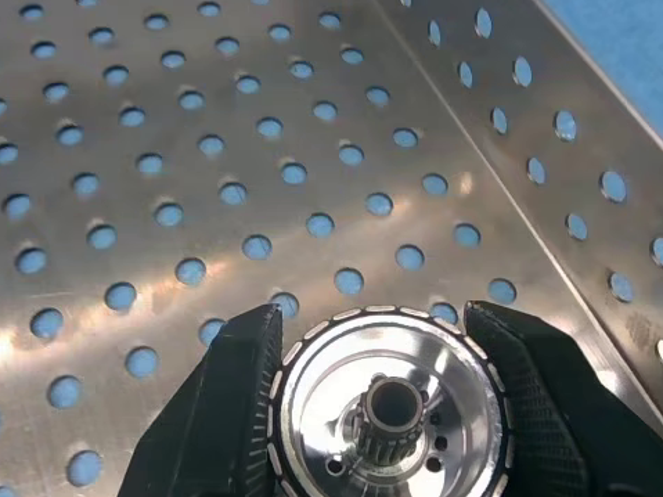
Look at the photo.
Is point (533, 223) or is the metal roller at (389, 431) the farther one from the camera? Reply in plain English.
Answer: Depth comparison of point (533, 223) and the metal roller at (389, 431): the farther is point (533, 223).
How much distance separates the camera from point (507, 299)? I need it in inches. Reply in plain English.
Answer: Relative to the camera, point (507, 299) sits at a depth of 5.4 in.
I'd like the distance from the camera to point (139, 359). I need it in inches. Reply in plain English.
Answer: The z-distance from the camera to point (139, 359) is 4.8 in.
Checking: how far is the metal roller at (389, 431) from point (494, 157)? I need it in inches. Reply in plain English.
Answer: The distance separating the metal roller at (389, 431) and point (494, 157) is roughly 4.0 in.
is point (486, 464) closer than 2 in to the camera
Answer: No
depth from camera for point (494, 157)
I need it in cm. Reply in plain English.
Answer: Point (494, 157) appears at a camera distance of 15.3 cm.
